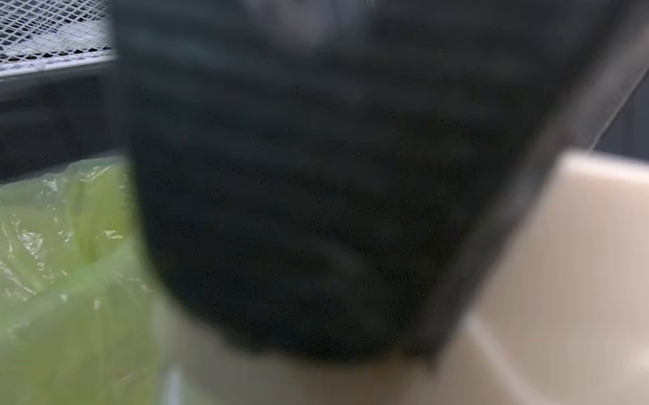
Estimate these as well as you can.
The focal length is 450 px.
Of the surface at (14, 76) and the surface at (88, 250), nearest the camera position is the surface at (88, 250).
The picture puts the surface at (103, 395) at a depth of 17.3 cm.
The surface at (66, 383) sits 16.5 cm from the camera.
The camera is separated from the surface at (112, 285) by 17.5 cm.
From the viewpoint of this photo, the surface at (24, 321) is 15.8 cm away.
Measured from the camera, the surface at (101, 359) is 17.1 cm away.
The distance of the surface at (24, 321) from the surface at (66, 383) is about 2.3 cm.
